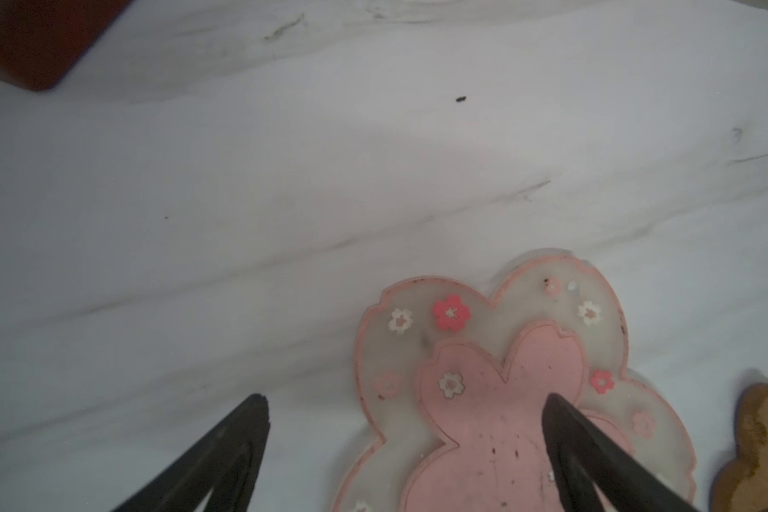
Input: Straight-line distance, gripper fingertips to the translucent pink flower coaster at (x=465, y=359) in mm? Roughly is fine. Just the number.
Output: 36
